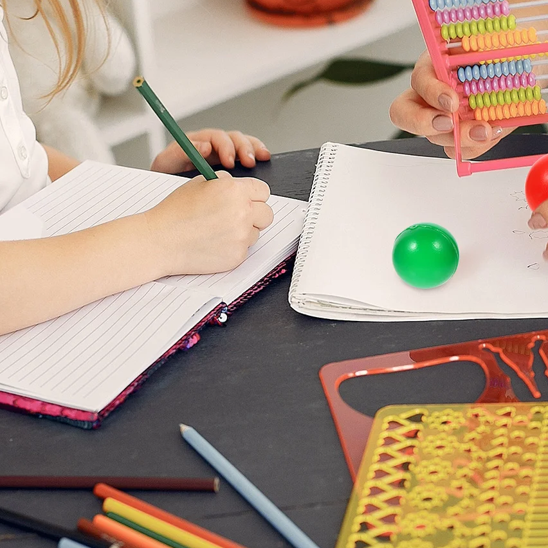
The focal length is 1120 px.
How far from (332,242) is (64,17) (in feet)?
1.41

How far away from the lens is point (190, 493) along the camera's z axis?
73cm

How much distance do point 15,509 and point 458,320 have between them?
0.37 meters

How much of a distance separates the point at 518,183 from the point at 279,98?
152cm

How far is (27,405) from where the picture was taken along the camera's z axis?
823 millimetres

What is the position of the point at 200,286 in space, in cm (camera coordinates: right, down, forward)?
(-6, 1, 96)

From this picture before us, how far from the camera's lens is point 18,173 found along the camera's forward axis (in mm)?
1209

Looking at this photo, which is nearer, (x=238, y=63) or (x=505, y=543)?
(x=505, y=543)

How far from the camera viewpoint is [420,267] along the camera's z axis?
2.99ft

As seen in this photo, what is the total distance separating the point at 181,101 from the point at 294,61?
0.26 m

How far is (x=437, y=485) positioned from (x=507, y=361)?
0.15m

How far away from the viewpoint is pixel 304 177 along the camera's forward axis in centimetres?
114

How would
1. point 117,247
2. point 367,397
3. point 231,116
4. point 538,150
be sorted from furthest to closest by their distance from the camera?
point 231,116
point 538,150
point 117,247
point 367,397

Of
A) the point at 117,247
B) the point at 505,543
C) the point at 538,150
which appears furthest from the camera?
the point at 538,150

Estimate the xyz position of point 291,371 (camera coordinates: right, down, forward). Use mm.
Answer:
(13, 74, 850)

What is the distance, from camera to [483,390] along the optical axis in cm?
80

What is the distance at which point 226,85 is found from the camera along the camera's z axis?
6.69 ft

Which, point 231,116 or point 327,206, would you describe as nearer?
point 327,206

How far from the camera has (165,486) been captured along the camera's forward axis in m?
0.73

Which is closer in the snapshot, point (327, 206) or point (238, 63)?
point (327, 206)

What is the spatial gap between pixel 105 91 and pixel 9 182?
80cm

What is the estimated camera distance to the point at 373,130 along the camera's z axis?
2.72 m

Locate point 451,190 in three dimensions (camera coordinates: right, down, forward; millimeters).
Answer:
(166, -78, 1057)
